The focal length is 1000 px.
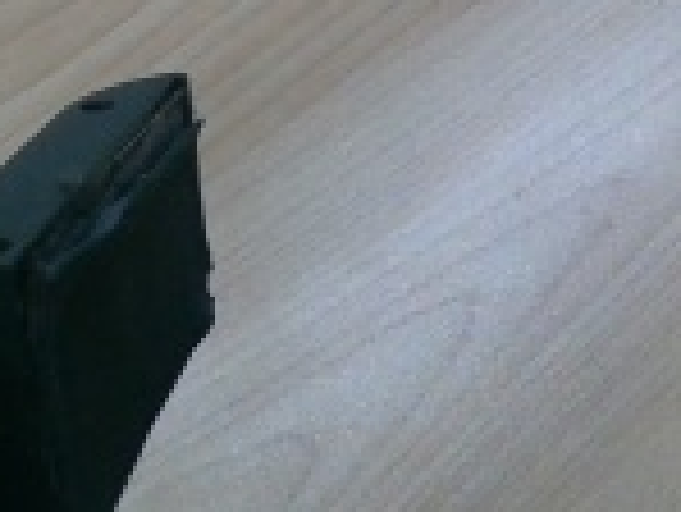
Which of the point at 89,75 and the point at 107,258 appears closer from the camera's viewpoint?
the point at 107,258

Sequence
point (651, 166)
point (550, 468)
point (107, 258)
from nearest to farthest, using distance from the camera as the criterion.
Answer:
point (107, 258) < point (550, 468) < point (651, 166)

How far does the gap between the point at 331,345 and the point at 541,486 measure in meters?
0.05

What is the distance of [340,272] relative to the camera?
0.20m

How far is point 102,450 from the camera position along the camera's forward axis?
3.48 inches

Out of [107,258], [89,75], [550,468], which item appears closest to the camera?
[107,258]

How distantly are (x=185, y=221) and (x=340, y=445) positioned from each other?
90 mm

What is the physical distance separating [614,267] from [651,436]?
0.110 feet

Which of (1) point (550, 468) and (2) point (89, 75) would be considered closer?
(1) point (550, 468)

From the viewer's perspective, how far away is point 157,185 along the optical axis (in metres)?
0.10

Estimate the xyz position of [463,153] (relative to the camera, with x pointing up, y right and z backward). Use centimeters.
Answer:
(2.1, 2.6, -20.6)

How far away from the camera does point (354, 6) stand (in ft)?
0.73

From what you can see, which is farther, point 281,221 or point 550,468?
point 281,221

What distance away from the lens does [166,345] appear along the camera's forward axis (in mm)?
100

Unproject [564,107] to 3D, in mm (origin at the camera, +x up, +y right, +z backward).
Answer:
(32, 48, -208)

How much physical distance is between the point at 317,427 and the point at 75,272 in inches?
4.35

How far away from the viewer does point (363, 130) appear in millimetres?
210

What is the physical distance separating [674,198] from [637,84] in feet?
0.09

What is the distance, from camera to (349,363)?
0.19 meters

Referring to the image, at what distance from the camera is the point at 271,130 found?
212mm

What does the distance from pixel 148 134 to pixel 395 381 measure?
103 millimetres

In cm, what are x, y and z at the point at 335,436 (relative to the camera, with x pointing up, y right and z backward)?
(-3.2, 0.0, -18.5)

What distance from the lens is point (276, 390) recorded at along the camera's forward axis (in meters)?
0.19
